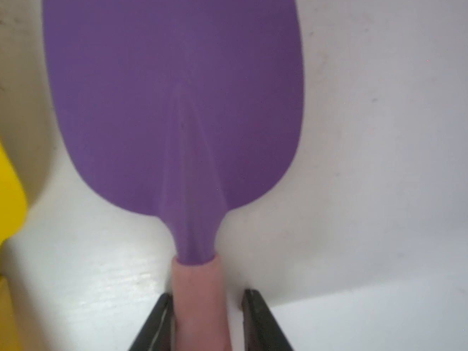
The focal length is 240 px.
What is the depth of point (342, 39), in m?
0.075
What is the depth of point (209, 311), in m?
0.074
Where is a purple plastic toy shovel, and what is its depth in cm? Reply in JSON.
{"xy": [173, 35], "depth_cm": 7.3}
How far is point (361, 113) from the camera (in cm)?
8.1
